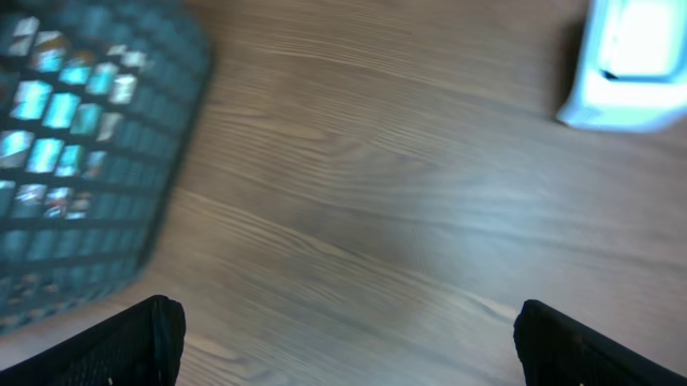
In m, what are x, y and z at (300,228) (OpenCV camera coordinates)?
(-0.053, 0.041, 0.414)

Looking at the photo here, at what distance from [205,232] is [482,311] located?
33.6cm

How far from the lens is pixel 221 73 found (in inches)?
17.97

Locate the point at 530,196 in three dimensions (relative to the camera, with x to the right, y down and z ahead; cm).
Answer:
(19.9, 0.3, 37.1)

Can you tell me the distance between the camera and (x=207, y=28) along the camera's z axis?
468mm

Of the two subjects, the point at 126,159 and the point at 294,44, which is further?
the point at 294,44

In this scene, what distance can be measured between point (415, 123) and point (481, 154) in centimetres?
8.1

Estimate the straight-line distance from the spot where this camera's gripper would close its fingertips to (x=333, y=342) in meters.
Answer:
0.327

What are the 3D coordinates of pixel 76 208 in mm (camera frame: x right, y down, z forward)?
(-230, 13, 297)

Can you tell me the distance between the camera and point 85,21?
254 mm

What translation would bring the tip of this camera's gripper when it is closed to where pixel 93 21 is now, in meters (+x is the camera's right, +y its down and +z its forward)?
(-0.188, -0.164, 0.165)

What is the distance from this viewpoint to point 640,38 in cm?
29.8

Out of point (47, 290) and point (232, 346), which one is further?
point (232, 346)

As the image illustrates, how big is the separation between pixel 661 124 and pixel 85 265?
23.20 inches

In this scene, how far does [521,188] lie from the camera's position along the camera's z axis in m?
0.374

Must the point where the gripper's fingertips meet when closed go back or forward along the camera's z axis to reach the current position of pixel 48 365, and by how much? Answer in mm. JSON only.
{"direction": "back", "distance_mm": 36}

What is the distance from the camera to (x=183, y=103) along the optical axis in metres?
0.397

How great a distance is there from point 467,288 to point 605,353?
326mm

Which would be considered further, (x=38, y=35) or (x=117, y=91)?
(x=117, y=91)

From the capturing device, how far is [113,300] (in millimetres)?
448

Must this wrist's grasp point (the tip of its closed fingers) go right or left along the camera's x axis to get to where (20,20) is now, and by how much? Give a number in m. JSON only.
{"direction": "left", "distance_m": 0.199}

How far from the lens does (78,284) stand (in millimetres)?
328

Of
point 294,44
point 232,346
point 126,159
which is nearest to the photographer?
point 126,159

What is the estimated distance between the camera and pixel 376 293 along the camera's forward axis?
0.390 m

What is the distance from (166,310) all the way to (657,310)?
0.440 meters

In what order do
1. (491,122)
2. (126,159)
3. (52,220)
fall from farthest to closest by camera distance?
(491,122), (126,159), (52,220)

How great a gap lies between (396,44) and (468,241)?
24.6 centimetres
